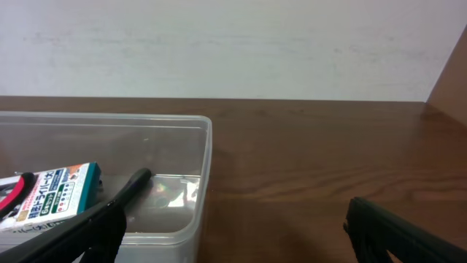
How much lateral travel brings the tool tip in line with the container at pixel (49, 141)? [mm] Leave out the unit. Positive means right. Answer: -256
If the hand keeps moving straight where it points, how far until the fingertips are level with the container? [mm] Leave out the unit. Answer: 218
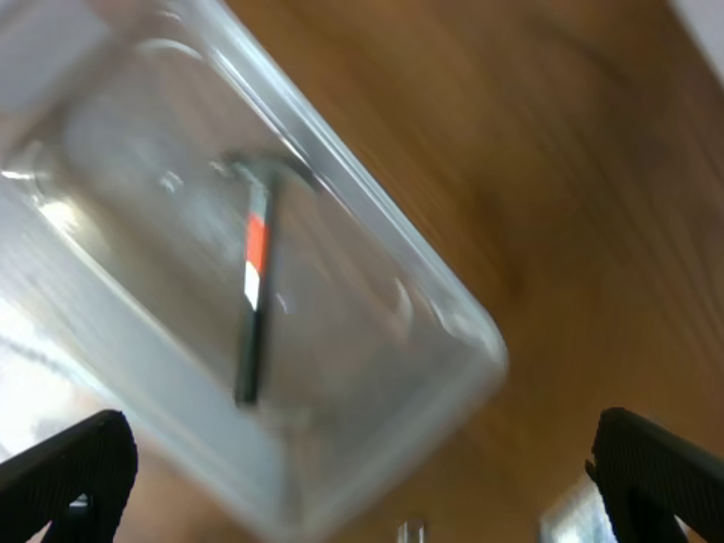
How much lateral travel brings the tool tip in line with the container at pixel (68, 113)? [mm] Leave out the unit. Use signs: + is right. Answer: -194
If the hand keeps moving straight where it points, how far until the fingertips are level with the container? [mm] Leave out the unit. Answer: 267
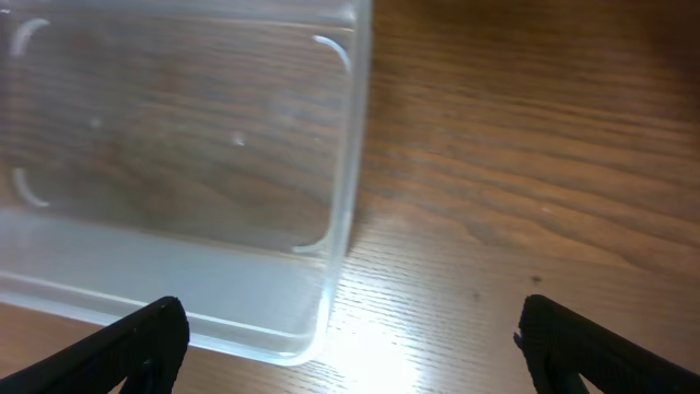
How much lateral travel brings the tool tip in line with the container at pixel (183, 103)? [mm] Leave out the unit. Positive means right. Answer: -120
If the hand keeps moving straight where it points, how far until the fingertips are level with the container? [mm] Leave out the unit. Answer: 187
